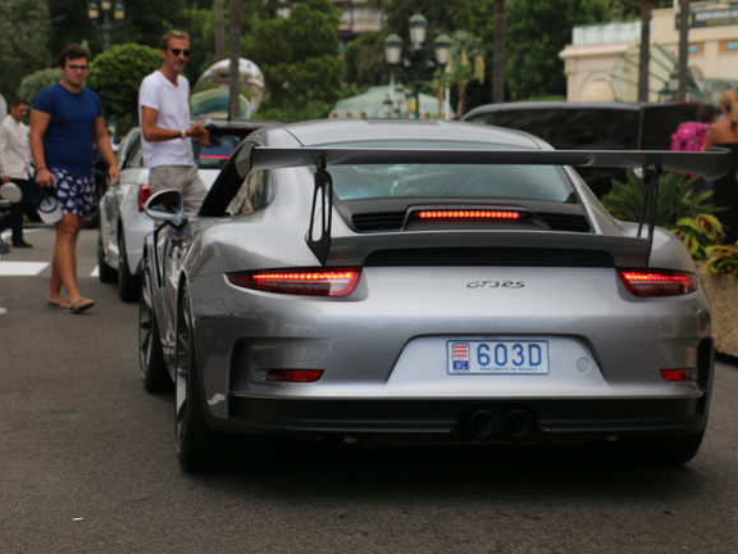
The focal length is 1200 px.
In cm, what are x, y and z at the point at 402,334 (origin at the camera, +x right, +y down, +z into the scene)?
(11, 18, 377)

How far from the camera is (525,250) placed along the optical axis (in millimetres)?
3890

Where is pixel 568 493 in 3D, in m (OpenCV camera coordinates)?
(0.70, 0.76, 4.25)

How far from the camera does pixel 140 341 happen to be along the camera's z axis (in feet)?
21.6

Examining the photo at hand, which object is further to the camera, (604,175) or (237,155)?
(604,175)

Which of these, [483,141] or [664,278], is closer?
[664,278]

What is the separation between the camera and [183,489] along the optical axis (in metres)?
4.26

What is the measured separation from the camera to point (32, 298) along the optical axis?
10303 mm

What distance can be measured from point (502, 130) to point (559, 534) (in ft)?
7.09

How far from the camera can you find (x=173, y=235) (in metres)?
5.50

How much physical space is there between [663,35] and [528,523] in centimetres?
6277

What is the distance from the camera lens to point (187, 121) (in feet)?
28.9

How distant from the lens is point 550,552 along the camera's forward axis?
11.6 feet

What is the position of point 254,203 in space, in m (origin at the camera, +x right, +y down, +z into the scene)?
(-0.44, -0.28, 4.60)

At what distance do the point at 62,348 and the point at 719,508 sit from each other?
4788mm

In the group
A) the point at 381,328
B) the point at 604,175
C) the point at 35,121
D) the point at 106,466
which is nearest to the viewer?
the point at 381,328

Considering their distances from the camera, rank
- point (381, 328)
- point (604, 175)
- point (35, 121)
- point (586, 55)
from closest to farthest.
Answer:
point (381, 328) → point (35, 121) → point (604, 175) → point (586, 55)

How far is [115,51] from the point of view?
43752 millimetres

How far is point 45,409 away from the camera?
226 inches

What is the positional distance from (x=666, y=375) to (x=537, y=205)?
2.58ft

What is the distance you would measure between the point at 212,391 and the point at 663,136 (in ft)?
32.9

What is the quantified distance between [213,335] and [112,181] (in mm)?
5468

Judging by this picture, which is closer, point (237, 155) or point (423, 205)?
point (423, 205)
